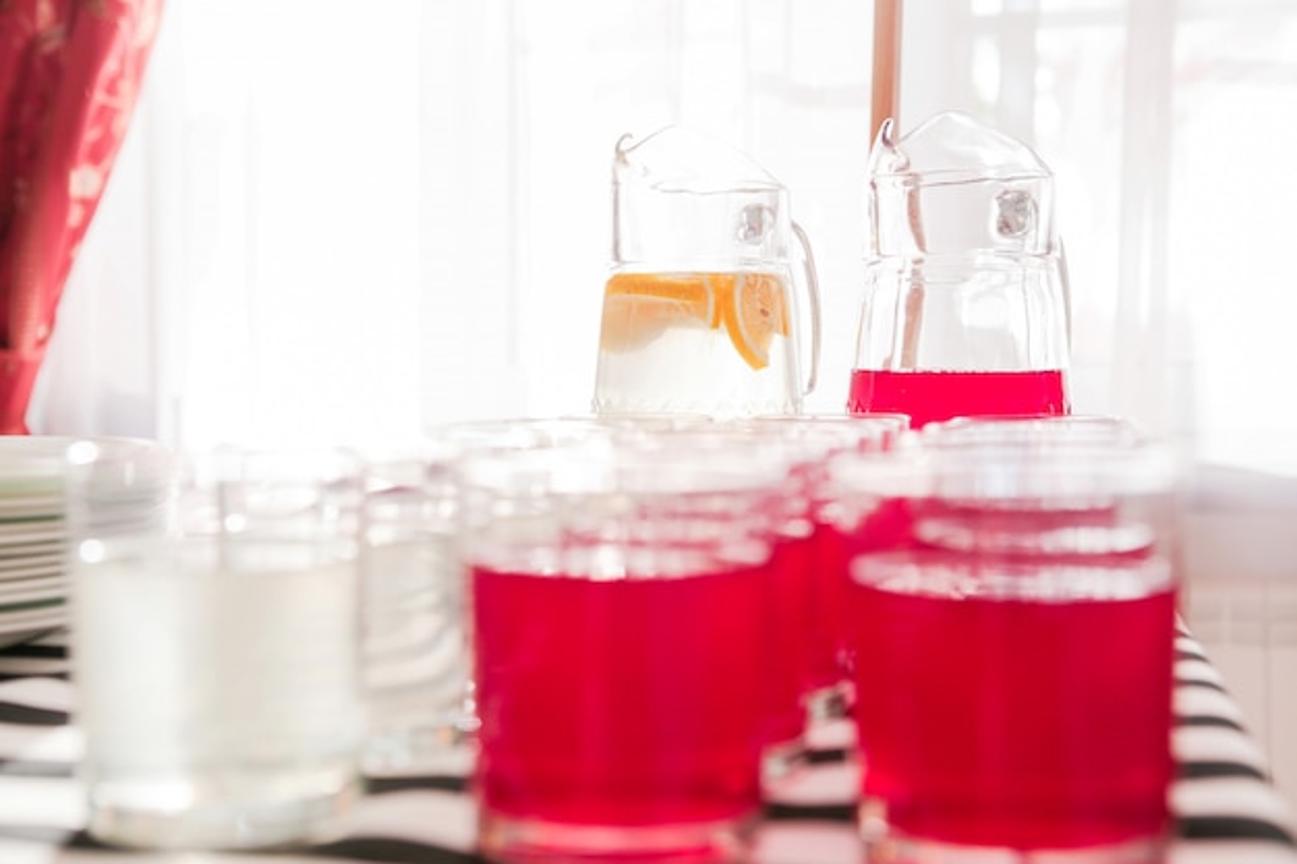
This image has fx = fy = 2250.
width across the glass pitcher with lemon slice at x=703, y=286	12 cm.
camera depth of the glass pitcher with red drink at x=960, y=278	126 cm.
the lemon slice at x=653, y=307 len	6 cm.
